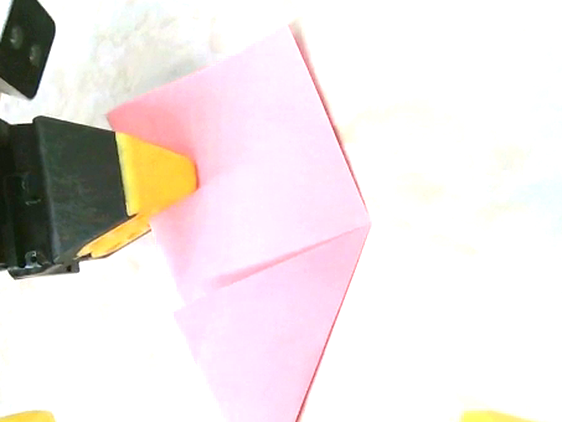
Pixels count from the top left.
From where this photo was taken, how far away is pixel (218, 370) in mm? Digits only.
234
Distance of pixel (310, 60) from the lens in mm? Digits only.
220
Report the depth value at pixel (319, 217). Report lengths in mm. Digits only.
202
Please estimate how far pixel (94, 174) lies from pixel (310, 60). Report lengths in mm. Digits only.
105
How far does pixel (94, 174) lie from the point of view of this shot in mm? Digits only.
187
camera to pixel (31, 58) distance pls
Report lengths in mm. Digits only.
213
